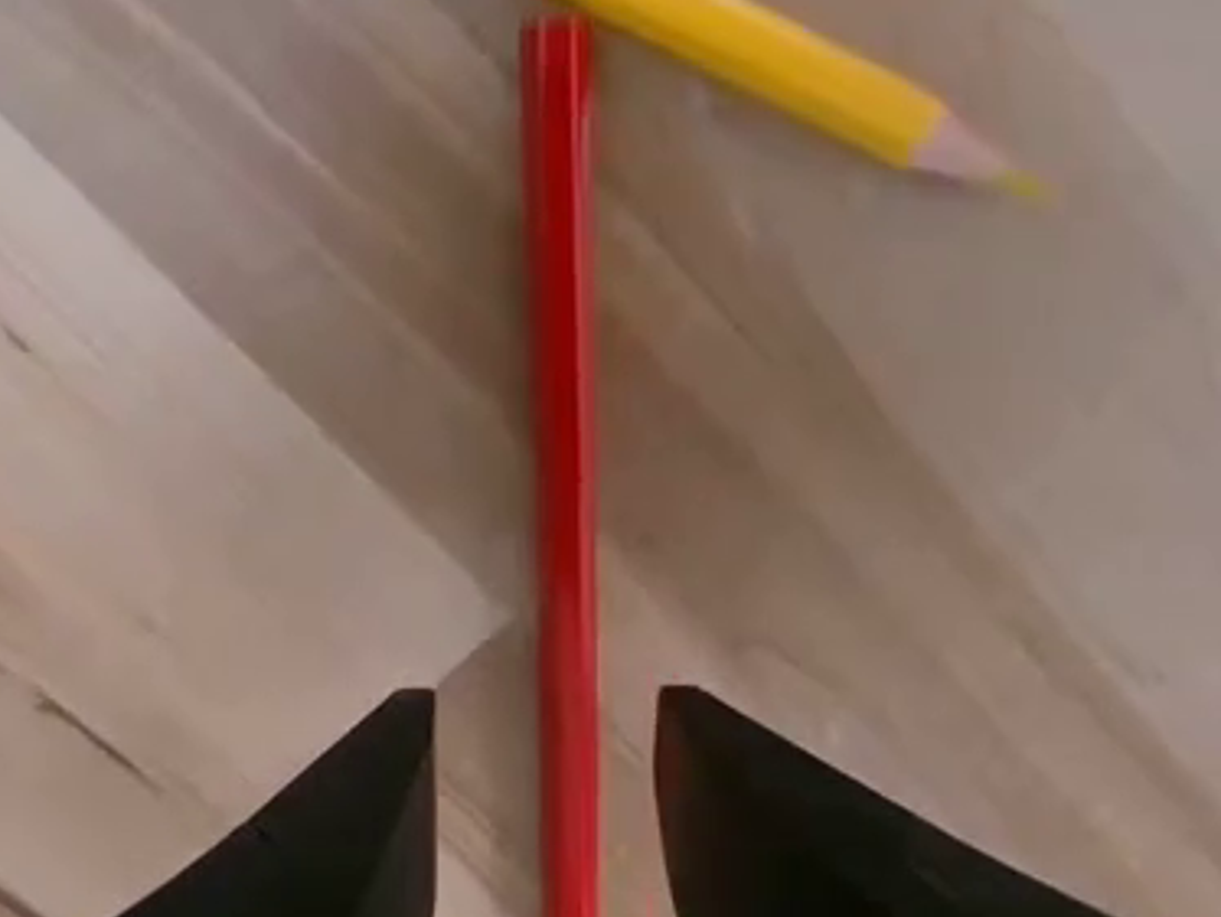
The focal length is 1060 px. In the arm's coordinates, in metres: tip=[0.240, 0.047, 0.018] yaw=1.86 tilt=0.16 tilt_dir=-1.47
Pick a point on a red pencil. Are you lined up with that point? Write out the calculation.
Red pencil: at (559, 451)
Where the gripper would land: (576, 631)
Gap right in the image ≈ -0.002 m
Gap up in the image ≈ 0.024 m
Image right, in the arm's axes = (cos(yaw), sin(yaw)) = (cos(1.86), sin(1.86)) = (-0.285, 0.958)
Image up, in the arm's axes = (-sin(yaw), cos(yaw)) = (-0.958, -0.285)
Move = gap right × image right + gap up × image up = -0.002 × (-0.285, 0.958) + 0.024 × (-0.958, -0.285) = (-0.022, -0.009) m
New position = tip + move = (0.240, 0.047) + (-0.022, -0.009) = (0.218, 0.038) m
Distance to move = √((-0.022)² + (-0.009)²) = 0.024 m
Lined up (within 0.02 m)? 0.024 ≥ 0.02, so no
